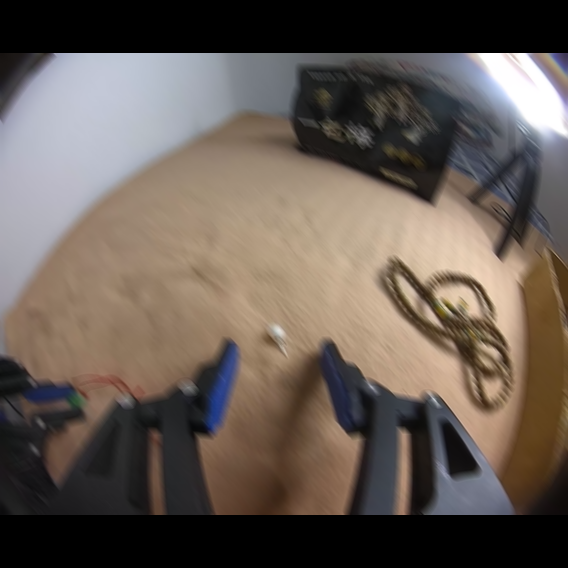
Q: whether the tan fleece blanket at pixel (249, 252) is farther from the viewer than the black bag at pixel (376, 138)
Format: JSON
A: {"result": false}
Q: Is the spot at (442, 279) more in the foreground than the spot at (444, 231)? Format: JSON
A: {"result": true}
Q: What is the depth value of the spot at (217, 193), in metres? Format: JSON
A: {"result_m": 0.233}
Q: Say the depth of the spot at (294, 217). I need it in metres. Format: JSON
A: {"result_m": 0.200}
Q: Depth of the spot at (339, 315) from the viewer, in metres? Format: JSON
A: {"result_m": 0.141}
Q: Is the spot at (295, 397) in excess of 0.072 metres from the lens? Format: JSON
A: {"result": true}
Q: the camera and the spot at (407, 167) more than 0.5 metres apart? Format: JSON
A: {"result": false}
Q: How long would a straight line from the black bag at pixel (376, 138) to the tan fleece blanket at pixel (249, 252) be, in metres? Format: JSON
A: {"result_m": 0.226}
